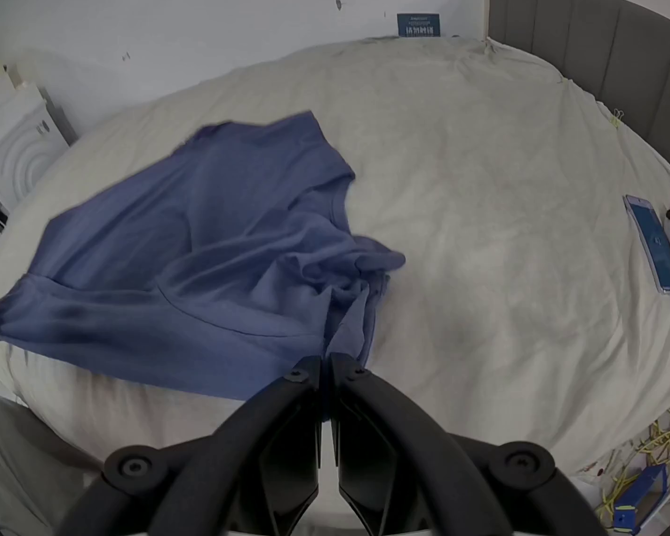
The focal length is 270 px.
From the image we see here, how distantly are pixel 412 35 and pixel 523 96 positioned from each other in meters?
0.721

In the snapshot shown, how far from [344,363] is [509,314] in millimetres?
172

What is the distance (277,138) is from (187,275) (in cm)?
24.6

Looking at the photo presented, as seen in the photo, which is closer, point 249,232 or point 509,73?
point 249,232

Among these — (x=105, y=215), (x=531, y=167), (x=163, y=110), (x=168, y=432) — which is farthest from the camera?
(x=163, y=110)

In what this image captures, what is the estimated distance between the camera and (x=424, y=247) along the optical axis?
24.5cm

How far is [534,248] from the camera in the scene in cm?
22.1

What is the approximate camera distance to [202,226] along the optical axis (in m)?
0.292

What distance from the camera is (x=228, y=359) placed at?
7.83 inches

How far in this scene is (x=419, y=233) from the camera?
254 mm

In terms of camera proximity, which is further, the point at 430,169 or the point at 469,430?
the point at 430,169

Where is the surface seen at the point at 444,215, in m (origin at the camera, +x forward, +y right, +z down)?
(0.260, 0.115, -0.052)

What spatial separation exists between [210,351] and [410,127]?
38.1 cm

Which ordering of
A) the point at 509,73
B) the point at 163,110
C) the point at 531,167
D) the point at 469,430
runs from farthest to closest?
the point at 163,110 → the point at 509,73 → the point at 531,167 → the point at 469,430

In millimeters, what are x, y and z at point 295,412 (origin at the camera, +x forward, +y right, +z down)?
(75, -12, 45)

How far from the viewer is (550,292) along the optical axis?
0.196 meters

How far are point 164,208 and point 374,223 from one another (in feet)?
0.970

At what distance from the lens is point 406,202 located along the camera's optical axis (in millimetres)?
277

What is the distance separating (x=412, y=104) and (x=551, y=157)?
0.244 metres

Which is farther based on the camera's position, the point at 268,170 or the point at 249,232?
the point at 268,170

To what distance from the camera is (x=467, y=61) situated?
1.605 feet

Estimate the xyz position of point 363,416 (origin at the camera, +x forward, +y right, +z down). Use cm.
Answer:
(7.3, 0.9, 4.5)

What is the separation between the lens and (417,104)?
38.6 cm
